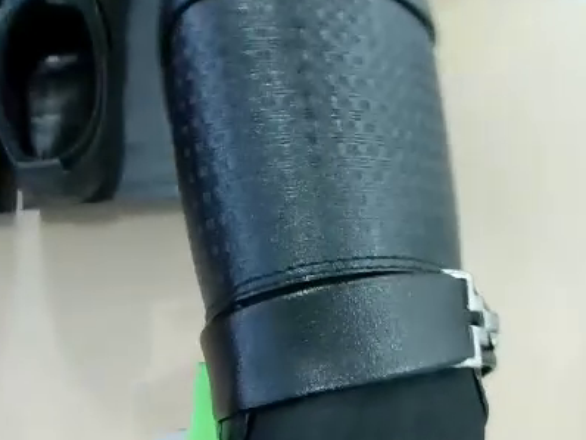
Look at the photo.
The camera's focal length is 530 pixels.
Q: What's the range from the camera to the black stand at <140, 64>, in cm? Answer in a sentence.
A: I'd estimate 36.7 centimetres.
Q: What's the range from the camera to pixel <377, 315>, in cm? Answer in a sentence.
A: I'd estimate 9.3 centimetres.
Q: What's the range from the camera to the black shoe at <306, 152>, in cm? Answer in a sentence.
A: I'd estimate 10.1 centimetres.
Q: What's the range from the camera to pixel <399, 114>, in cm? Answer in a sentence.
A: I'd estimate 10.7 centimetres.
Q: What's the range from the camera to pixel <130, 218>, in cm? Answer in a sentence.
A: I'd estimate 42.2 centimetres.
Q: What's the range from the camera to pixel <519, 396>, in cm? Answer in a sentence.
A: I'd estimate 43.9 centimetres.
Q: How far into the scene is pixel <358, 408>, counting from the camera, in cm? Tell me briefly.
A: 9.0 centimetres, roughly.
